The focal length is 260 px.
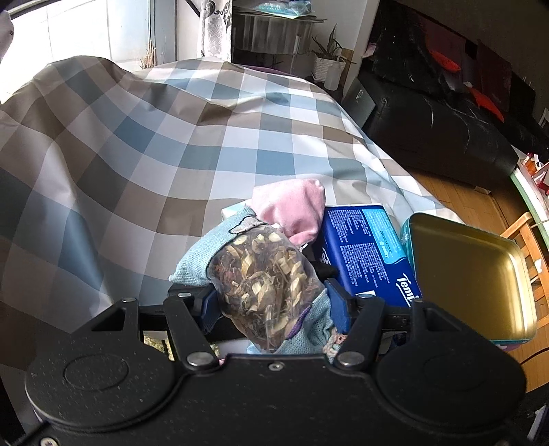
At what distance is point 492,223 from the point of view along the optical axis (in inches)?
40.73

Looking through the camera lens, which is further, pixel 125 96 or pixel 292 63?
pixel 292 63

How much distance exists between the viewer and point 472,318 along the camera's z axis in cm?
28.7

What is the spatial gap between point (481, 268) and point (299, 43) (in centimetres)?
88.0

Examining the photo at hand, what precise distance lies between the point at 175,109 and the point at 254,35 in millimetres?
502

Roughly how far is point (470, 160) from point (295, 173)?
1.119m

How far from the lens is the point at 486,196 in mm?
1165

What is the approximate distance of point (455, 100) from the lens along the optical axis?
1.060 metres

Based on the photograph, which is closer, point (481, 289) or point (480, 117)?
point (481, 289)

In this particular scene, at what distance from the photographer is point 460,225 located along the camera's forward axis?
35.7cm

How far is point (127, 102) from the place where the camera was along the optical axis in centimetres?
36.7

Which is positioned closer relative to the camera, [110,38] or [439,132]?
[439,132]

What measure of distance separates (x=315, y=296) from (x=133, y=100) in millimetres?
467

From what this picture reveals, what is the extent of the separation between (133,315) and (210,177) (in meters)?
0.321

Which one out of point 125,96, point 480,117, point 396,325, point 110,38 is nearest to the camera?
point 396,325

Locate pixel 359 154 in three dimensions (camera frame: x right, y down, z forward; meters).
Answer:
(0.160, -0.134, 0.469)

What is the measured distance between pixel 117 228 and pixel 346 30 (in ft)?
3.924

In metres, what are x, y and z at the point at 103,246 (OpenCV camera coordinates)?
(-0.197, 0.026, 0.241)

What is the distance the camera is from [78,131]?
251 millimetres

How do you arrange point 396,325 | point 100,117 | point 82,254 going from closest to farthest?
point 396,325
point 82,254
point 100,117

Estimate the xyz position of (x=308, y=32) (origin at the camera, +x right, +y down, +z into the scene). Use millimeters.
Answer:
(117, -698, 743)

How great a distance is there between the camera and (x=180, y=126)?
16.98 inches

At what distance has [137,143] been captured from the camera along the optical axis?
0.353 metres
